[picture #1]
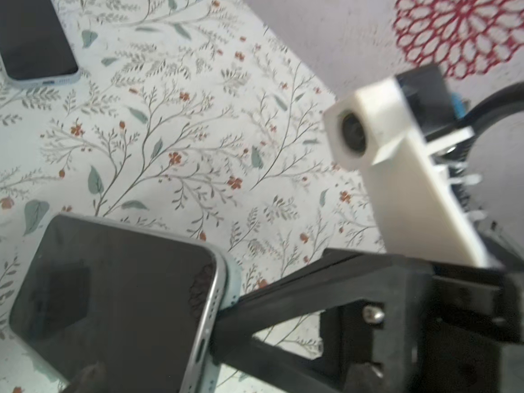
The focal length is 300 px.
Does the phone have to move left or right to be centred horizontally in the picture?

Right.

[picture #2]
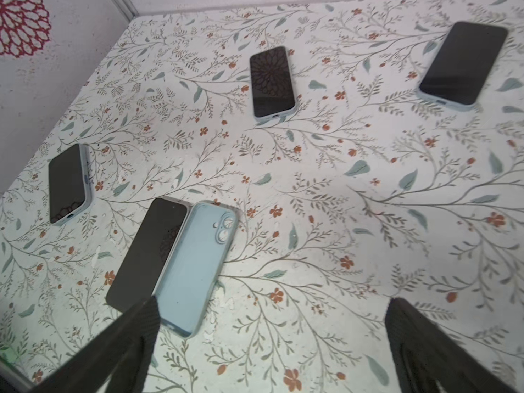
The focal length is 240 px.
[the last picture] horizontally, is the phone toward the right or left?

Left.

